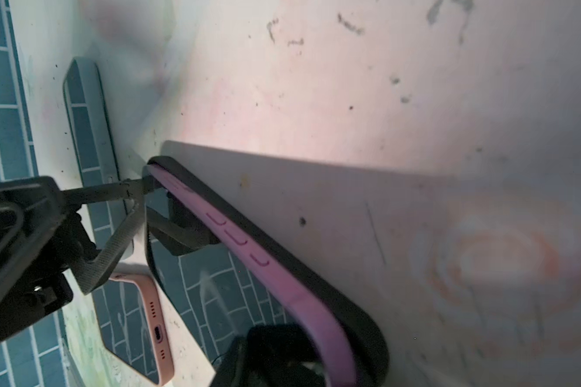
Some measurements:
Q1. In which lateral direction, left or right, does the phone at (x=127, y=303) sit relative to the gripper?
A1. To line up with the phone at (x=127, y=303), the gripper must shift left.

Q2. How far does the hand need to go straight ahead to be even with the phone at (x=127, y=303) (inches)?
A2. Only counting the approach direction, the phone at (x=127, y=303) is forward of the fingertip plane by 4.2 inches.

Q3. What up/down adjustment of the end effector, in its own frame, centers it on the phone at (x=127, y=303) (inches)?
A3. The up/down offset of the phone at (x=127, y=303) from the tool axis, in the tool frame, is 3.8 inches down.

